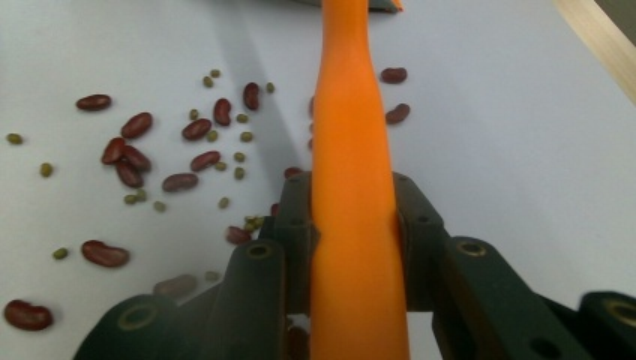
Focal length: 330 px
[request] i need the depth for point (303, 15)
[inches]
[reply] 8.1 inches, roughly.
[request] What is the depth value of point (123, 227) (inches)?
[reply] Depth: 5.2 inches.
[request] Given 20 inches, is point (551, 35) nearer the camera than that? Reply YES or NO.
[reply] YES.
[request] depth from camera for point (212, 119)
[inches]
[reply] Maybe 6.4 inches.
[request] How far does point (519, 20) lie from the point of view of this shot (inches)?
[reply] About 9.8 inches.
